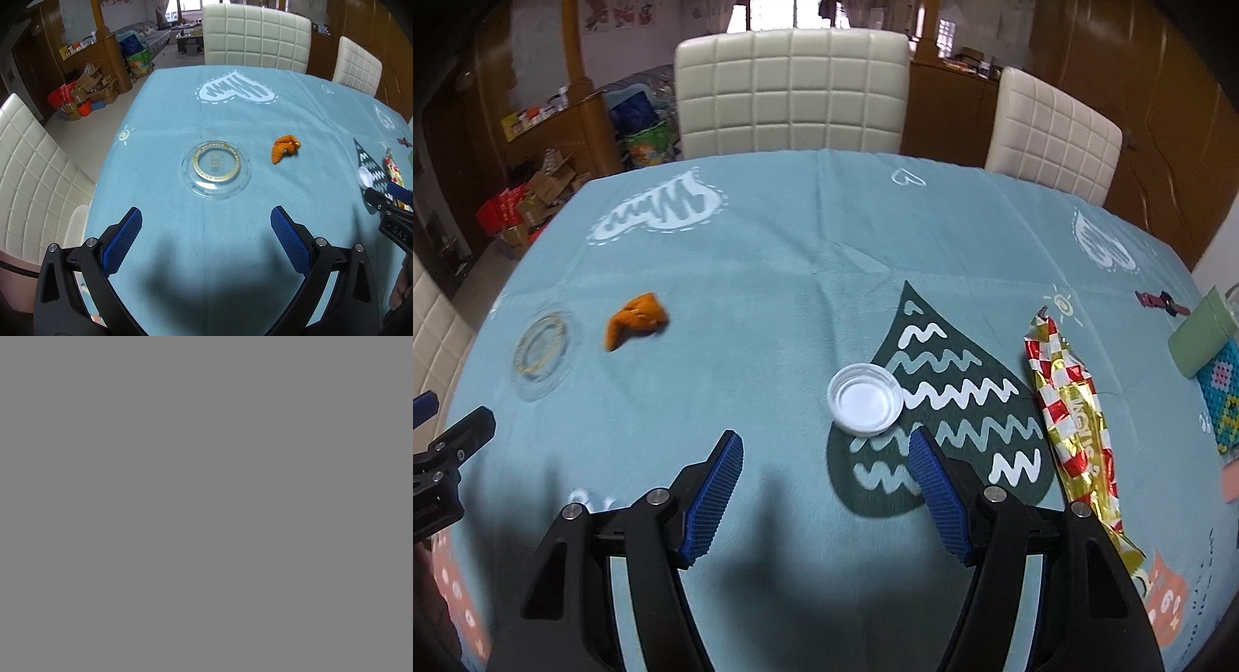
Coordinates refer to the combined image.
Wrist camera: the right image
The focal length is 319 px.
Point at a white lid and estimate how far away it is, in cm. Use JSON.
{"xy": [865, 398], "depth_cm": 17.0}
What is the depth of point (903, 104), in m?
0.401
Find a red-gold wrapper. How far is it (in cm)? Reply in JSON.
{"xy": [1071, 413], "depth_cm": 15.3}
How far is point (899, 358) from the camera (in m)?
0.193
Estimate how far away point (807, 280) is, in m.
0.226
